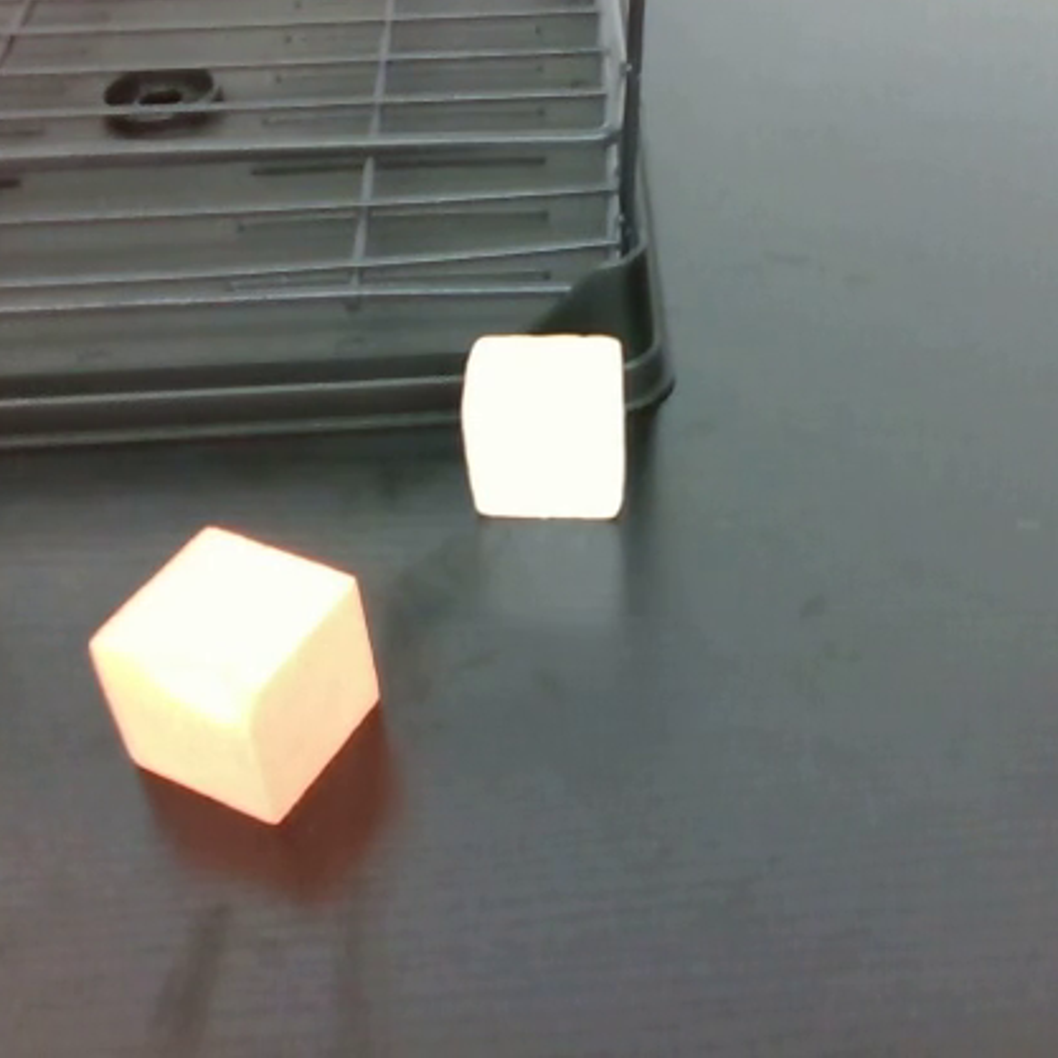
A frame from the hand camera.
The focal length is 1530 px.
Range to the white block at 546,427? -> Approximately 37.3cm.
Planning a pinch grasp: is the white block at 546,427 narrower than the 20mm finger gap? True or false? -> false
